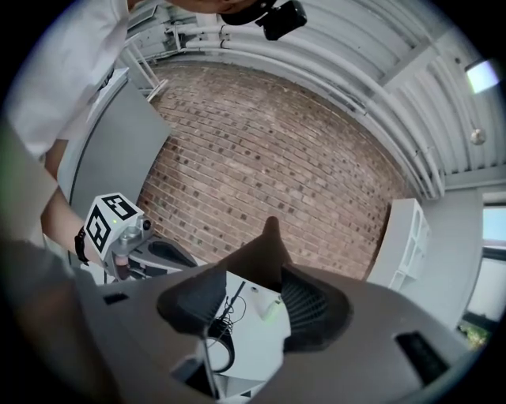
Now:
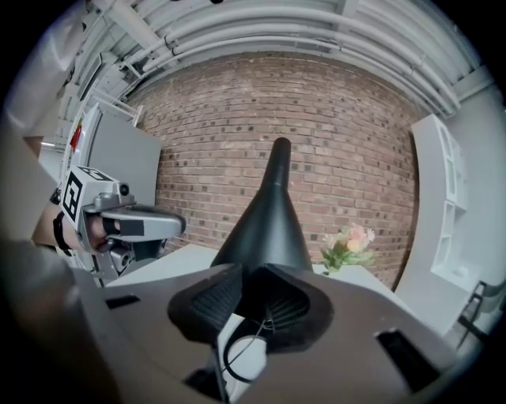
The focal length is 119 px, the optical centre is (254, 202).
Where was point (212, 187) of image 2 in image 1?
[203, 195]
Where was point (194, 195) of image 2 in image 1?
[183, 195]
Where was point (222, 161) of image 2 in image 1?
[221, 176]
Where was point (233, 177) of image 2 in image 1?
[226, 195]
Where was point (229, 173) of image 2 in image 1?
[223, 190]
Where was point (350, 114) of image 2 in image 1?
[344, 176]
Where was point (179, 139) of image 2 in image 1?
[189, 135]
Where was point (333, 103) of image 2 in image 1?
[334, 162]
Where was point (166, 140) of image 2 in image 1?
[175, 129]
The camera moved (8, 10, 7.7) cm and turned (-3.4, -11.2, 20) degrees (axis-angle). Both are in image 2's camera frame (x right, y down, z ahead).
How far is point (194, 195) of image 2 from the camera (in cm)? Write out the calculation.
In image 1: (183, 195)
Lens distortion: too large to triangulate
Depth ≈ 77.2 cm
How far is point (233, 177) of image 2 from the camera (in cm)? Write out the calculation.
In image 1: (226, 195)
Lens distortion: small
Corrected for the turn = (226, 195) rotated by (3.4, 11.2, -20) degrees = (247, 194)
Shift in y = 194 − 177 = 17 px
Pixels from centre = 194 − 202 = -8 px
Depth = (focal length × move down − pixels from centre × move ahead) / shift = (119 × 10 − (-8) × 7.7) / 17 = (1190 − (-61.6)) / 17 = 1251.6 / 17 = 73.6 cm
